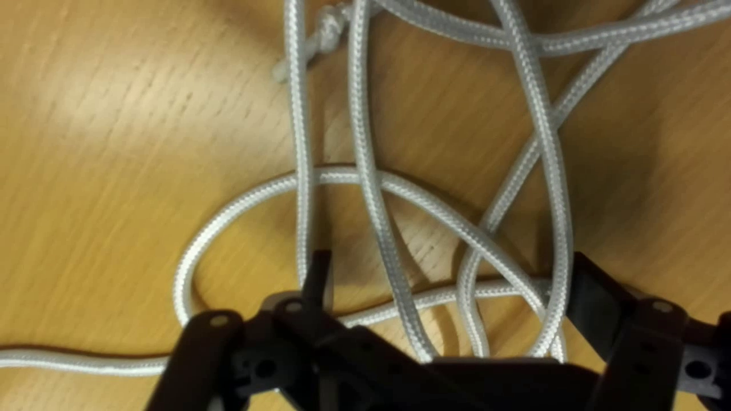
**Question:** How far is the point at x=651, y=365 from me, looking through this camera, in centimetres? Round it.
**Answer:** approximately 9 centimetres

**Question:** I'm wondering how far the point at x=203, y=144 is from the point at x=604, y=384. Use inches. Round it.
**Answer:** approximately 5 inches

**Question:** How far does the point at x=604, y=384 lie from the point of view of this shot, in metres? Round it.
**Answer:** approximately 0.08 metres

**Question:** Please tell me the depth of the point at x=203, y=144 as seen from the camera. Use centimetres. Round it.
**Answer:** approximately 15 centimetres

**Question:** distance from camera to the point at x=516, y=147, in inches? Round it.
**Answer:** approximately 6 inches

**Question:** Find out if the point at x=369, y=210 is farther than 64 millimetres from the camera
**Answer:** yes

